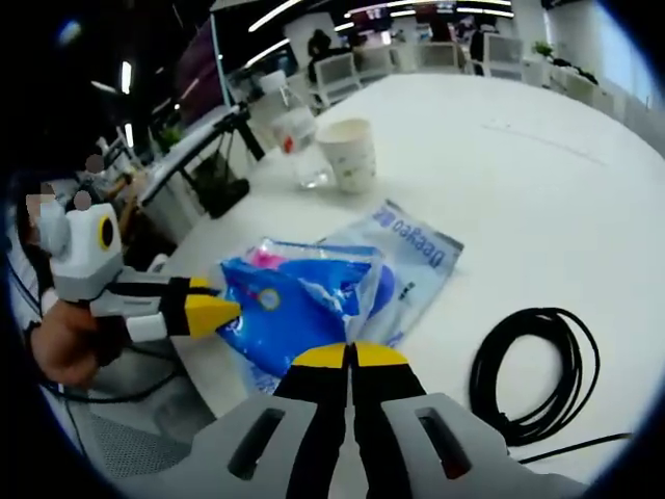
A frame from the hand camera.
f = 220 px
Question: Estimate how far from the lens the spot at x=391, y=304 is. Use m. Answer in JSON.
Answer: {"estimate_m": 0.168}

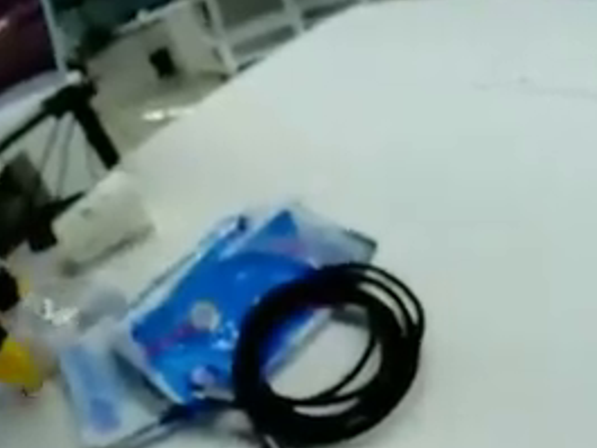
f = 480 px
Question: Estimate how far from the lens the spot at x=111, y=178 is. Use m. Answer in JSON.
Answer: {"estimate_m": 0.415}

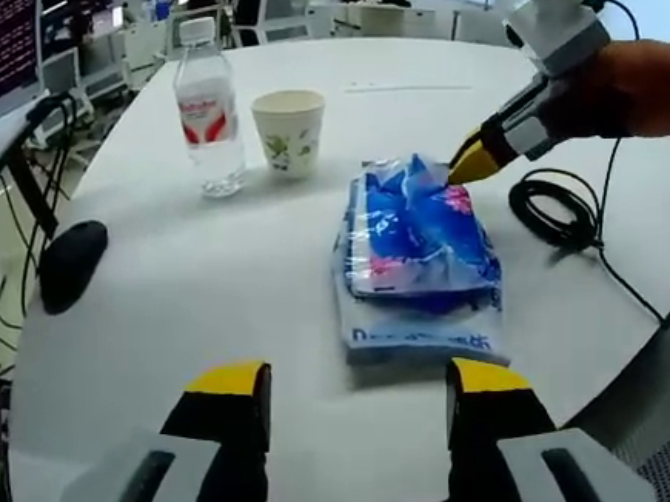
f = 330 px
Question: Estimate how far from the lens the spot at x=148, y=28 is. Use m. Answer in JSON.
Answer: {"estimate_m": 3.332}

